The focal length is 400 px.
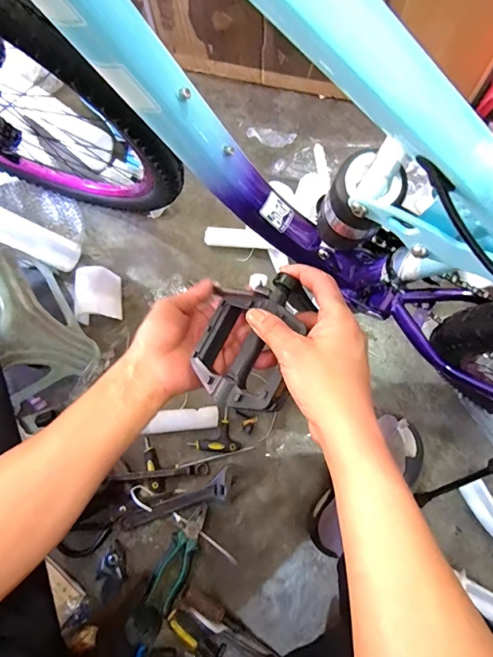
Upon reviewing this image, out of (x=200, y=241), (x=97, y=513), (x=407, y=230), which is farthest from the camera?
(x=200, y=241)

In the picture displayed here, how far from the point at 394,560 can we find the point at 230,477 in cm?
55.8

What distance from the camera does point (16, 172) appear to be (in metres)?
0.929

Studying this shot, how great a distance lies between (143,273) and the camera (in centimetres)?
87.6

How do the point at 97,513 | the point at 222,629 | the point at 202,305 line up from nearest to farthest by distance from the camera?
the point at 202,305 < the point at 222,629 < the point at 97,513

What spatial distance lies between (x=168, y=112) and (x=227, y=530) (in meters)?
0.683

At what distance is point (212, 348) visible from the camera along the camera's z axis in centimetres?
38.5

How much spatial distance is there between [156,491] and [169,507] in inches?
1.52

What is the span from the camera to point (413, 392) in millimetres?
798

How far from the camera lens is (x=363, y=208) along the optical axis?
0.275 meters

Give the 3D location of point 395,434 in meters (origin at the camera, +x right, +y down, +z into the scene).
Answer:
(0.266, 0.189, 0.708)

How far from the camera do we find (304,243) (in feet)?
1.537

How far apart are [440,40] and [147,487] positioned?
3.334ft

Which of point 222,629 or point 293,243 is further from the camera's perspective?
point 222,629

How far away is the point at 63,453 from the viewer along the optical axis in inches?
13.33

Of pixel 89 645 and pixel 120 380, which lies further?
pixel 89 645

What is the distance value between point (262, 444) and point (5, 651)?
0.482m

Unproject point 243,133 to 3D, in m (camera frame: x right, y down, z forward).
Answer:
(-0.007, -0.465, 0.981)

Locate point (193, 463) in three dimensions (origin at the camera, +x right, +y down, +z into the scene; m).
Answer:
(-0.101, 0.258, 0.764)

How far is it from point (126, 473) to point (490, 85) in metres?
1.098

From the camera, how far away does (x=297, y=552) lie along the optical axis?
0.721 metres

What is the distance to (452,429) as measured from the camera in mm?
771

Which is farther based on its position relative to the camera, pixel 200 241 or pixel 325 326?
pixel 200 241
